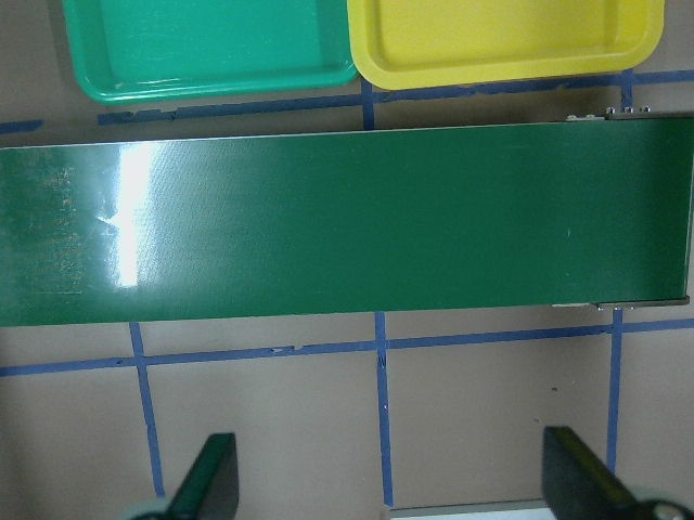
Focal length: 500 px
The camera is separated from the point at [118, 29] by 44.5cm.
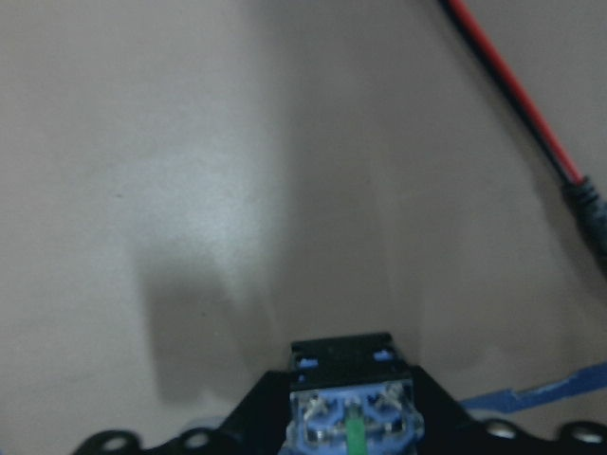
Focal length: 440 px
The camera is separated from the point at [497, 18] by 12.2cm.
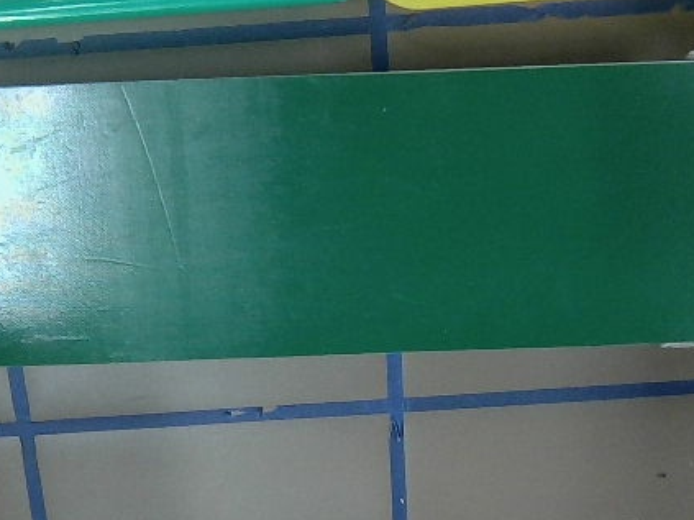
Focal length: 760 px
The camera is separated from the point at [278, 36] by 45.5cm.
